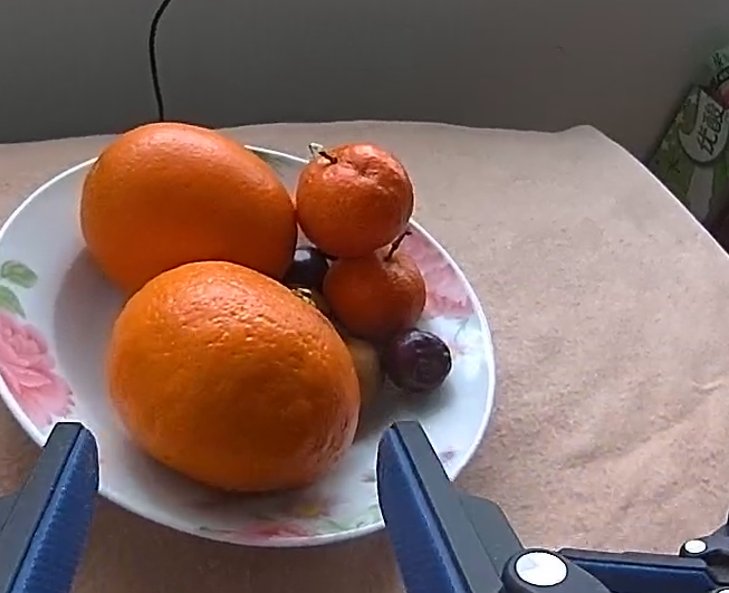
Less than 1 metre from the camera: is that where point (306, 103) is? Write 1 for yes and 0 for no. 1
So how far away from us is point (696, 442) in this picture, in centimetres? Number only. 29.5
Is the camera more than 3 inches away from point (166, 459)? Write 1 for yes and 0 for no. 1
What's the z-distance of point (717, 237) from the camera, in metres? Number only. 0.842
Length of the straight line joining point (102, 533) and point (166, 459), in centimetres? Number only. 4.0
